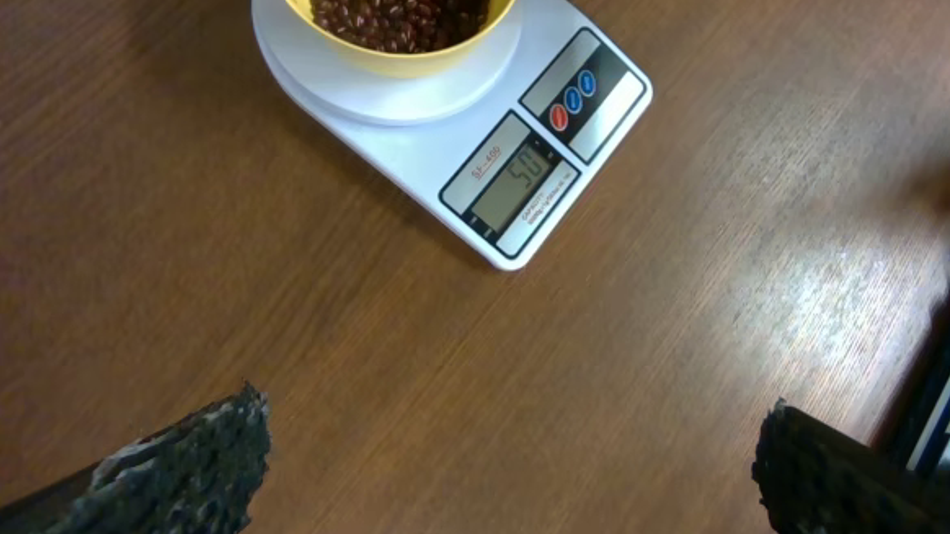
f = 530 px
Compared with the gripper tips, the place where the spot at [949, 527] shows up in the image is lower.
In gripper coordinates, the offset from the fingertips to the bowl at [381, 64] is 6.4 centimeters to the left, 3.8 centimeters up and 18.4 centimeters forward.
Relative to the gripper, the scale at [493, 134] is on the left.
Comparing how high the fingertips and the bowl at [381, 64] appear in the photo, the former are lower.
